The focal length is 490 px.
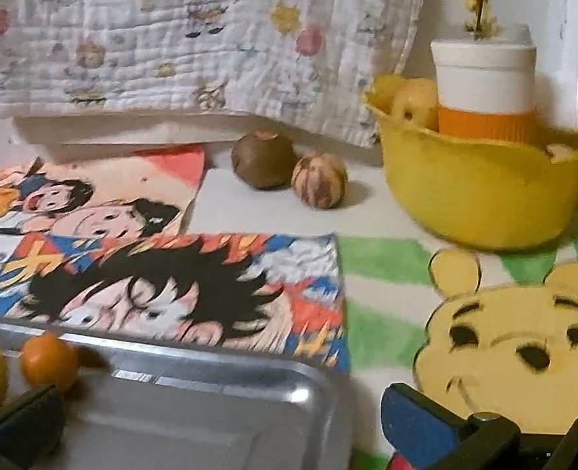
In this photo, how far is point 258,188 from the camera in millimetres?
468

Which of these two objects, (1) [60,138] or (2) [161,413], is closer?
(2) [161,413]

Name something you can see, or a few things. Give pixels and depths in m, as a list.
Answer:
- white-and-orange container (483, 93): 0.323 m
- yellow bear drawing (531, 342): 0.276 m
- white table (270, 210): 0.439 m
- yellow bowl (487, 197): 0.322 m
- tray floor (190, 427): 0.221 m

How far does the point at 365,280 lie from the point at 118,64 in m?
0.317

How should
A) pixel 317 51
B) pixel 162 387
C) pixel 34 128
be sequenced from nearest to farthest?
pixel 162 387
pixel 317 51
pixel 34 128

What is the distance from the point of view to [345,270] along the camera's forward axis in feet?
1.133

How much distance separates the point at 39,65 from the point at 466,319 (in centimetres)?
44.4

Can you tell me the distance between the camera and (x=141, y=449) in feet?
0.684

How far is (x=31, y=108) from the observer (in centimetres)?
43.7

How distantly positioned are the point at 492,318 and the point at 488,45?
0.184 m

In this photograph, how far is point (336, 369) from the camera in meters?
0.235

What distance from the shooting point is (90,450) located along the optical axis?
20.6cm

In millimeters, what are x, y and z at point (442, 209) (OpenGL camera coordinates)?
(115, 20, -354)

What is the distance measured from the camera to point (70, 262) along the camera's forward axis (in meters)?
0.364

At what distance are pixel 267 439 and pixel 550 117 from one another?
329 mm

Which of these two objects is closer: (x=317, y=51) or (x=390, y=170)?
(x=390, y=170)

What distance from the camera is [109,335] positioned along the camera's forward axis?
264 millimetres

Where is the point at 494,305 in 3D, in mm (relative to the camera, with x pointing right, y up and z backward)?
(140, -45, -310)
